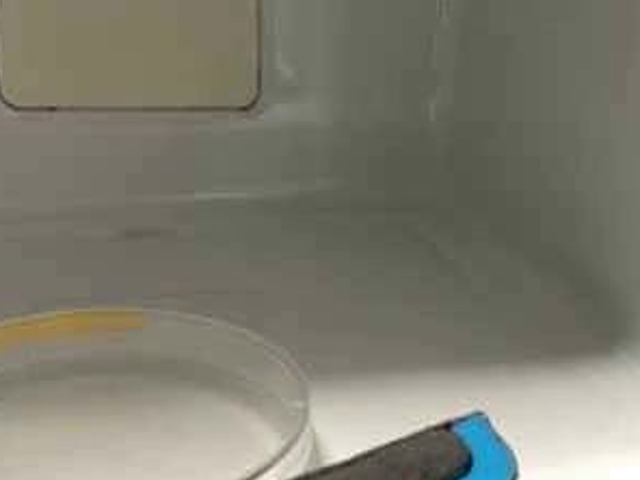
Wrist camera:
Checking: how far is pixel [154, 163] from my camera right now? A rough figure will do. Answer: 44 centimeters.
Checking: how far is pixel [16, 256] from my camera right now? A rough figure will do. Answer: 38 centimeters.
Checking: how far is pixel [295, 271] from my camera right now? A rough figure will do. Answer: 37 centimeters.
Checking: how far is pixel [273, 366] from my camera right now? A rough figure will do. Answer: 24 centimeters.
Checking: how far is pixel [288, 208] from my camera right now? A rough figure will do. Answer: 44 centimeters.
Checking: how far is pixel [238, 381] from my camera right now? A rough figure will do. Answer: 25 centimeters.
